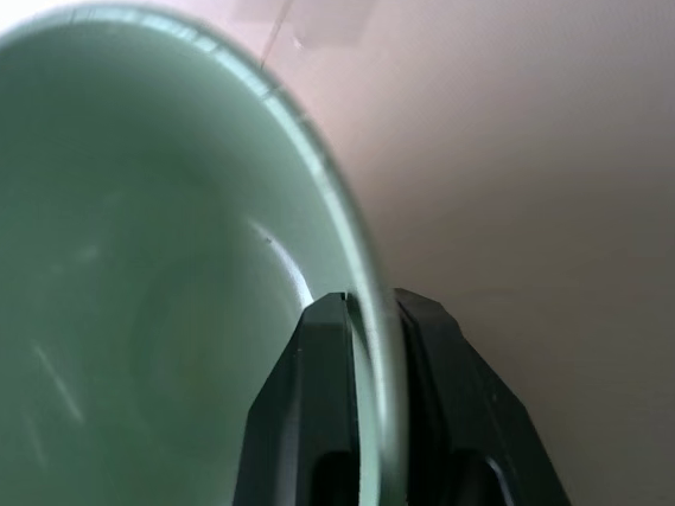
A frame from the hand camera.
Please compare point (376, 300) and point (318, 43) and say which is nearer to the camera.
point (376, 300)

Tell me the distance from the viewpoint to point (129, 346). Measure in mm.
133

Distance, point (376, 300) to point (318, 43), in mm?
108

Depth reading at point (373, 290), in mm?
69

Camera-to-point (409, 46) range, in mm?
127

In this photo, does point (192, 319) lie less than 300 millimeters from the point the shot was taken from?
yes

camera to point (368, 270) distance pls
Measure in mm.
68

